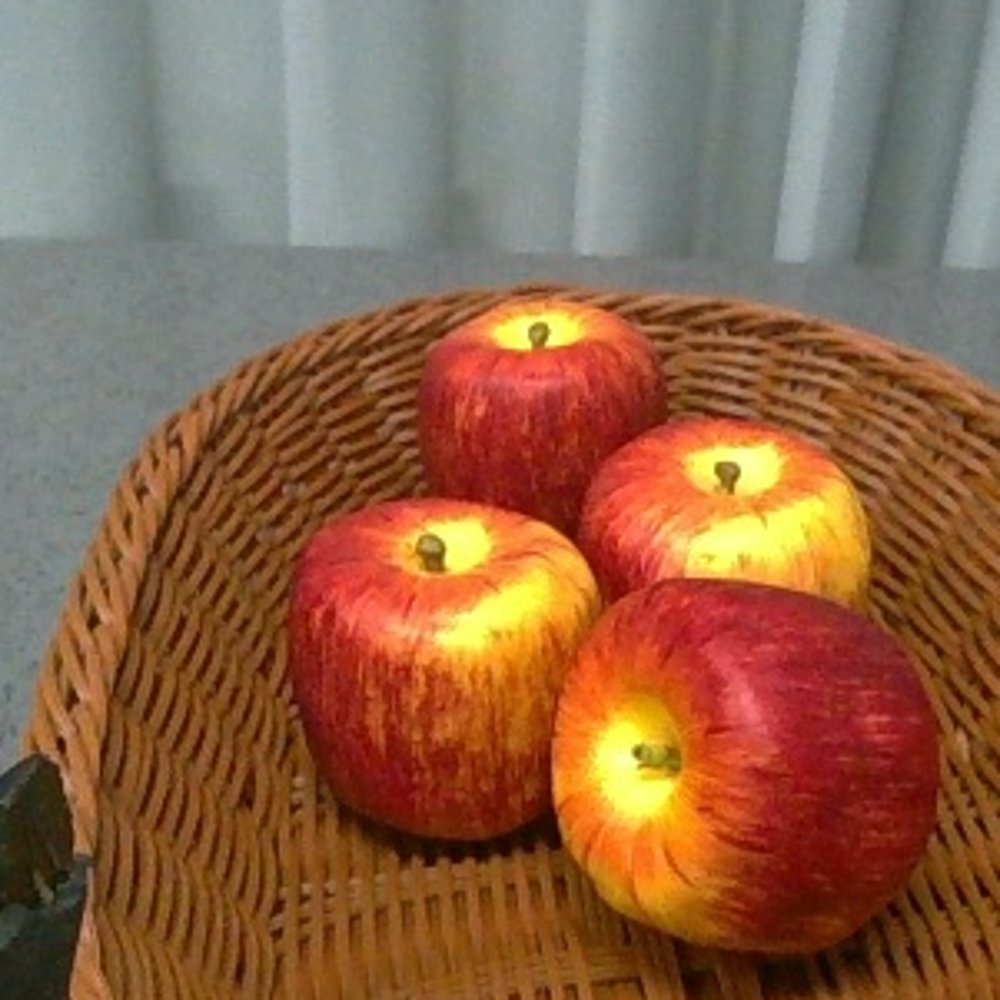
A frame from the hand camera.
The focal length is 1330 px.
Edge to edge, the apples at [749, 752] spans 7 cm.
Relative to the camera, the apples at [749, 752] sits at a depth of 22 cm.
